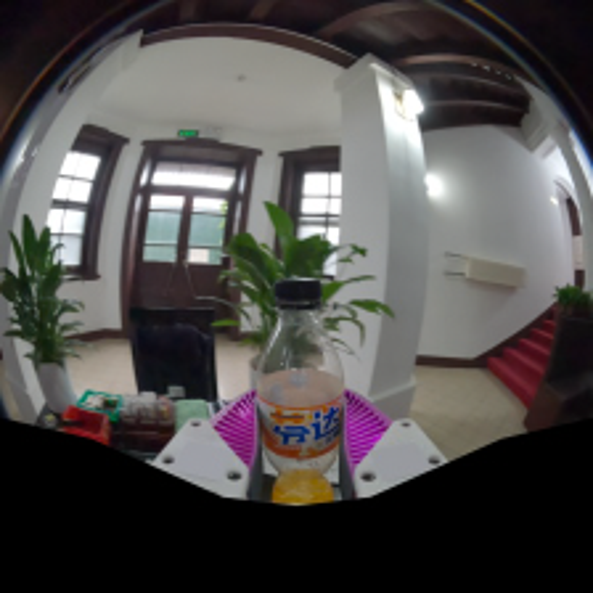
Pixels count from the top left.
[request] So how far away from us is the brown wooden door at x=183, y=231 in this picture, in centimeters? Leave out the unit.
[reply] 331.1
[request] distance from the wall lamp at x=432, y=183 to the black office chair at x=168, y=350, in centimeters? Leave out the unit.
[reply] 360.4
